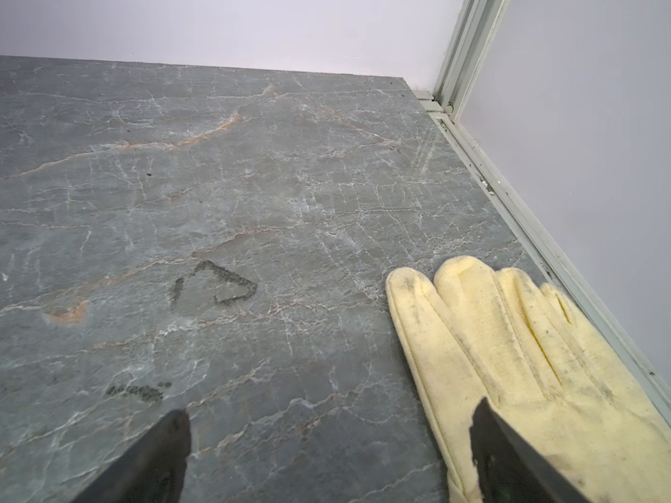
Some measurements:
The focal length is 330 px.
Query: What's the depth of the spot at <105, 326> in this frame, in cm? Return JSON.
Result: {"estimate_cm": 17.7}
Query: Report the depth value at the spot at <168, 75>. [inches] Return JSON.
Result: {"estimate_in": 13.9}
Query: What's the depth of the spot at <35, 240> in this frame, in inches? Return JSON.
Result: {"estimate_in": 8.0}
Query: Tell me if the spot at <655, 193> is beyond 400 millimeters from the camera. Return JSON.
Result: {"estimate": false}
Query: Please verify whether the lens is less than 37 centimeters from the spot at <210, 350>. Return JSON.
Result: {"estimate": true}
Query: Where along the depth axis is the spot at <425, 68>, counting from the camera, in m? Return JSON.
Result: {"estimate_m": 0.444}
